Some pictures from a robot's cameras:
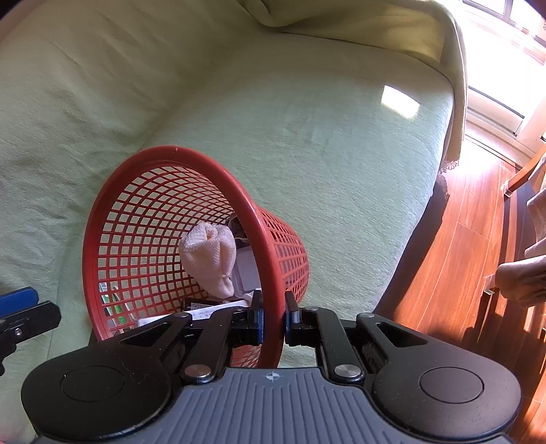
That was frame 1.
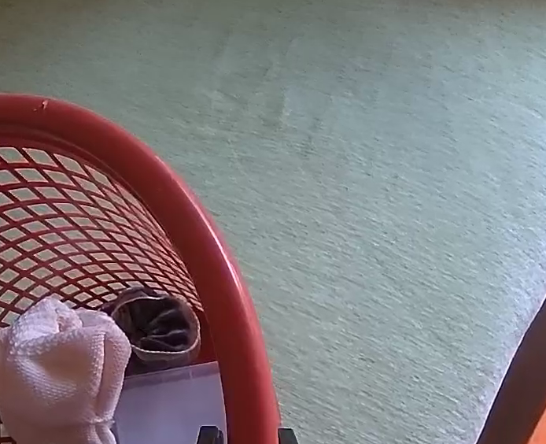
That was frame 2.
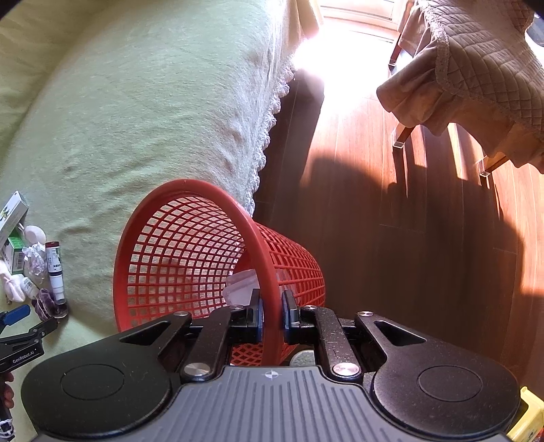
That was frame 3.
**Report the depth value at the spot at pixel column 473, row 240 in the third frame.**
That's 61.0cm.

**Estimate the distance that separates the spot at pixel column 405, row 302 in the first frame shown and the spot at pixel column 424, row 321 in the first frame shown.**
Best guess: 9.1cm.

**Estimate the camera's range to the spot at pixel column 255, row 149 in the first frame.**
Roughly 41.2cm.

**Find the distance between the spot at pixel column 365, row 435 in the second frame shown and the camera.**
Roughly 31.0cm.

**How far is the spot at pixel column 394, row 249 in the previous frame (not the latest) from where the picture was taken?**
About 35.9cm.

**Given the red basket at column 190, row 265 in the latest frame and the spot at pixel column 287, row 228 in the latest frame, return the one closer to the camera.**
The red basket at column 190, row 265 in the latest frame is nearer the lens.

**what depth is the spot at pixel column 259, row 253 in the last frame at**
Looks like 11.5cm.

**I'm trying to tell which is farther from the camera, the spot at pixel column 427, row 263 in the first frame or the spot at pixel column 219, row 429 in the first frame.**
The spot at pixel column 427, row 263 in the first frame, it's more distant.

